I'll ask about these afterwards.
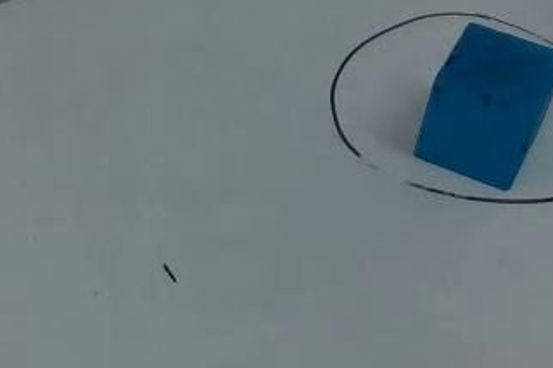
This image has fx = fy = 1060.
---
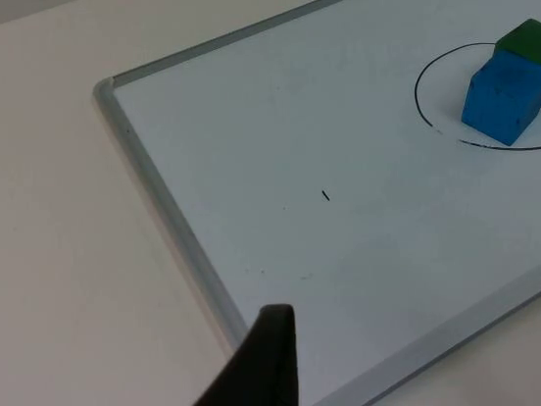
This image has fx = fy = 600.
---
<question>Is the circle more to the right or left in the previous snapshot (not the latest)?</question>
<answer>right</answer>
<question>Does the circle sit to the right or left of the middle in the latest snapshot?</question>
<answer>right</answer>
